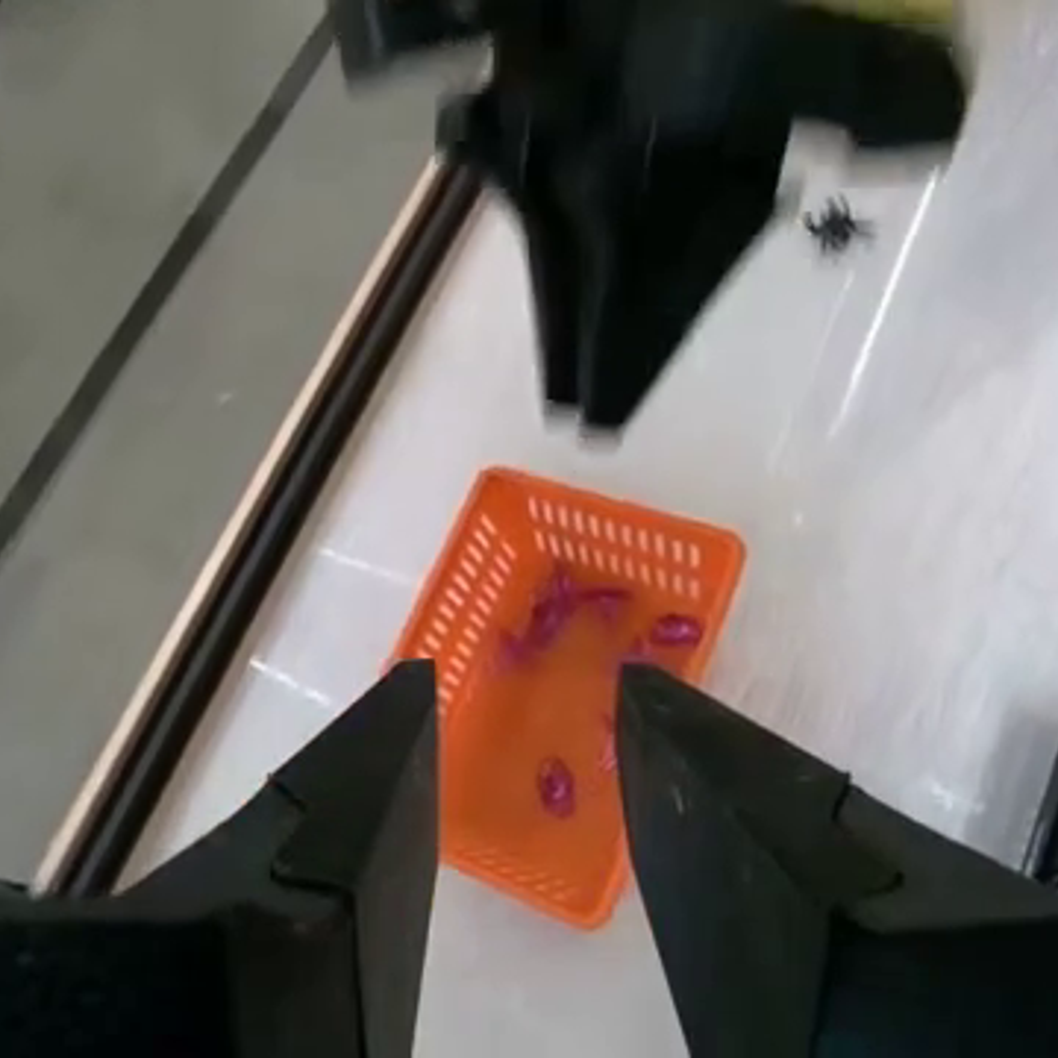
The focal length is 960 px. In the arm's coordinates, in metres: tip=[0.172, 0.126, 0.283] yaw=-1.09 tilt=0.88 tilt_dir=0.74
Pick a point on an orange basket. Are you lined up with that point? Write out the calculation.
Orange basket: at (536, 841)
Going straight down, the gripper lands at: (706, 938)
Gap right in the image ≈ -0.062 m
Gap up in the image ≈ 0.038 m
Image right, in the arm's axes = (cos(yaw), sin(yaw)) = (cos(-1.09), sin(-1.09)) = (0.462, -0.887)
Image up, in the arm's axes = (-sin(yaw), cos(yaw)) = (0.887, 0.462)
Move = gap right * image right + gap up * image up = -0.062 * (0.462, -0.887) + 0.038 * (0.887, 0.462) = (0.005, 0.073) m
Goal = tip + move = (0.172, 0.126) + (0.005, 0.073) = (0.177, 0.199) m
Length of the move = sqrt(0.005^2 + 0.073^2) = 0.073 m
Lined up (within 0.02 m)? 0.073 >= 0.02, so no
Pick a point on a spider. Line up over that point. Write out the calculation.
Spider: at (836, 224)
Going straight down, the gripper lands at: (706, 938)
Gap right in the image ≈ 0.104 m
Gap up in the image ≈ 0.320 m
Image right, in the arm's axes = (cos(yaw), sin(yaw)) = (cos(-1.09), sin(-1.09)) = (0.462, -0.887)
Image up, in the arm's axes = (-sin(yaw), cos(yaw)) = (0.887, 0.462)
Move = gap right * image right + gap up * image up = 0.104 * (0.462, -0.887) + 0.320 * (0.887, 0.462) = (0.332, 0.056) m
Goal = tip + move = (0.172, 0.126) + (0.332, 0.056) = (0.504, 0.182) m
Length of the move = sqrt(0.332^2 + 0.056^2) = 0.337 m
Lined up before the move (within 0.02 m)? 0.337 >= 0.02, so no
